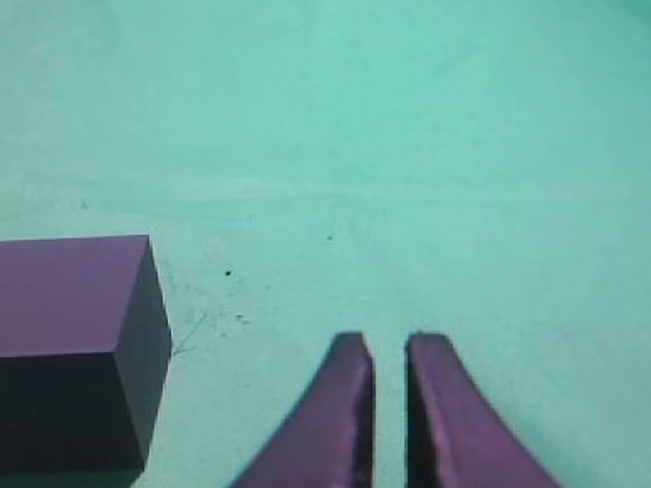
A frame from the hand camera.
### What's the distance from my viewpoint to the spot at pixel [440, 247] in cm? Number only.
34.7

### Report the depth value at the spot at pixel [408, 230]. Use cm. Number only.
35.7

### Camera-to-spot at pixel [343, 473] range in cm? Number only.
8.2

